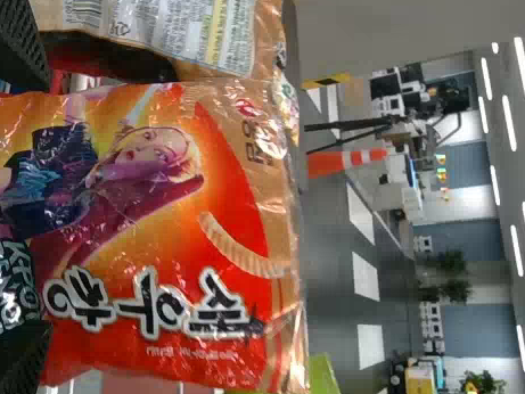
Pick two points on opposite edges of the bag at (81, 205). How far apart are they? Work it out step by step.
Real size: about 13.4 cm
Edge pixels: (79, 95), (84, 370)
Size in the image = sqrt((84 - 79)^2 + (370 - 95)^2) = 275 px
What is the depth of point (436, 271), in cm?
650.2
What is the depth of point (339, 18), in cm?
181.8
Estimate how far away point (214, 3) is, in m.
0.250
